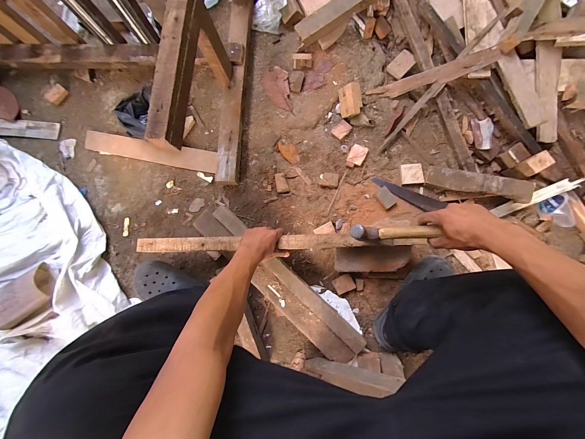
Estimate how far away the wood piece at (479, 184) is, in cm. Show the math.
Edges: (425, 174), (533, 193)
Physical size ≈ 29.1 cm
Apparent size = √((533 − 425)² + (193 − 174)²) = 110 px
Focal length ≈ 260 px
Depth = focal length × physical size / apparent size = 260 × 29.1 / 110 = 68.8 cm
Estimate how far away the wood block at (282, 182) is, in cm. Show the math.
Edges: (280, 172), (283, 193)
Physical size ≈ 6.4 cm
Apparent size = √((283 − 280)² + (193 − 172)²) = 21 px
Depth = focal length × physical size / apparent size = 260 × 6.4 / 21 = 79.2 cm
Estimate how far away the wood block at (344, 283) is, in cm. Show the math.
Edges: (334, 289), (353, 279)
Physical size ≈ 5.9 cm
Apparent size = √((353 − 334)² + (289 − 279)²) = 21 px
Depth = focal length × physical size / apparent size = 260 × 5.9 / 21 = 73.0 cm
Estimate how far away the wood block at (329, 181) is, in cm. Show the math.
Edges: (318, 180), (339, 180)
Physical size ≈ 6.0 cm
Apparent size = 339 − 318 = 21 px
Depth = focal length × physical size / apparent size = 260 × 6.0 / 21 = 74.3 cm
